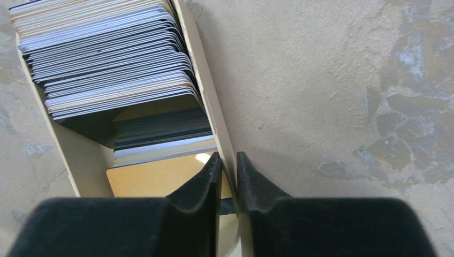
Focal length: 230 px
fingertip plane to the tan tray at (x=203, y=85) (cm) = 2.1
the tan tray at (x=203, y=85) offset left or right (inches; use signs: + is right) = -0.6
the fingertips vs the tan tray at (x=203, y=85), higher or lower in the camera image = lower
